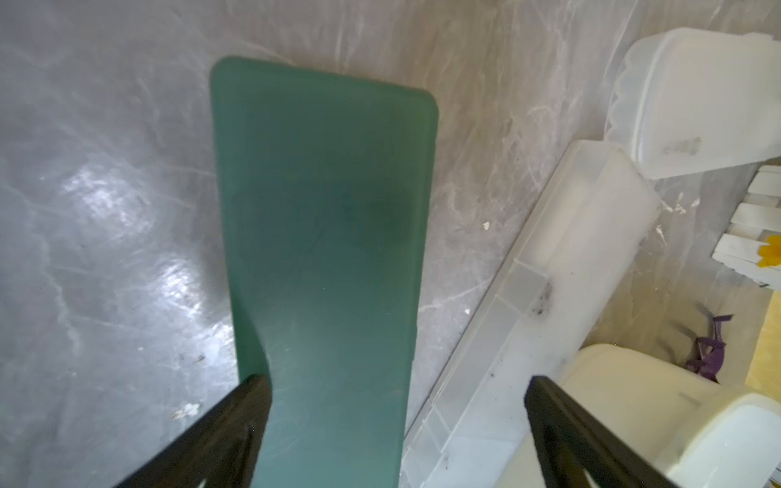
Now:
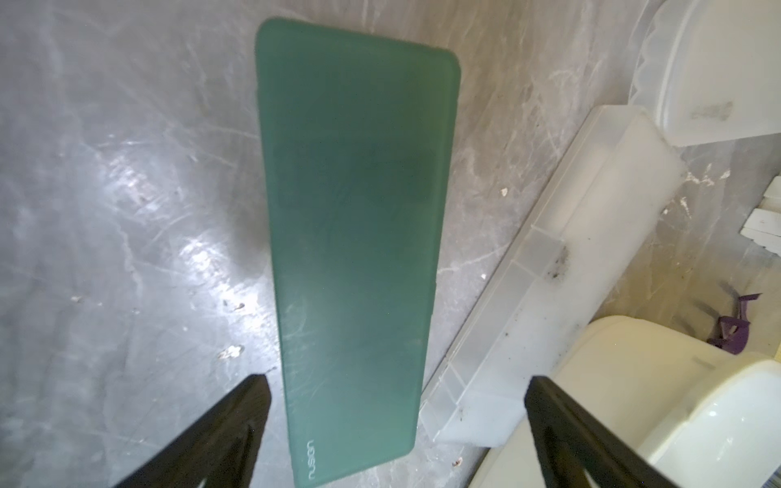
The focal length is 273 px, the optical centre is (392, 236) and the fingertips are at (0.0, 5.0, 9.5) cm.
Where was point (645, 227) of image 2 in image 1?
[626, 258]
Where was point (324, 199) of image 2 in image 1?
[292, 245]
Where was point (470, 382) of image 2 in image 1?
[455, 427]
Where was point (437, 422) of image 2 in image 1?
[421, 470]
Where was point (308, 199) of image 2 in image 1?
[273, 245]
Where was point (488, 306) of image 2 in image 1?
[473, 343]
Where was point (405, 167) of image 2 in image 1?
[381, 208]
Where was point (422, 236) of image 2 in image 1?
[400, 278]
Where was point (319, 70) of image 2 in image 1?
[284, 111]
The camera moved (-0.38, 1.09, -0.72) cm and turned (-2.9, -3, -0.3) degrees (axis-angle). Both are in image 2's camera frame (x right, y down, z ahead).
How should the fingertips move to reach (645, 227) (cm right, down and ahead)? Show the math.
Same point in image 1: (626, 258)
Lens distortion: small, but non-square pixels can throw off triangulation
Depth: about 16.6 cm
Right of the camera = (x - centre x) * depth / focal length = (645 - 392) * 16.6 / 273 = 15.4 cm
Down from the camera = (y - centre y) * depth / focal length = (227 - 236) * 16.6 / 273 = -0.5 cm
From the fingertips = (right, down, depth) - fingertips = (15.4, -0.5, 16.6) - (0.0, 5.0, 9.5) = (15.4, -5.5, 7.1) cm
Between the fingers? no
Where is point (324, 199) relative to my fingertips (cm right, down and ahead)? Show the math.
Same point in image 1: (292, 245)
Lens distortion: small, but non-square pixels can throw off triangulation
Depth: about 9.8 cm
Right of the camera = (x - centre x) * depth / focal length = (324 - 392) * 9.8 / 273 = -2.4 cm
Down from the camera = (y - centre y) * depth / focal length = (199 - 236) * 9.8 / 273 = -1.3 cm
From the fingertips = (right, down, depth) - fingertips = (-2.4, -1.3, 9.8) - (0.0, 5.0, 9.5) = (-2.4, -6.3, 0.3) cm
Between the fingers? no
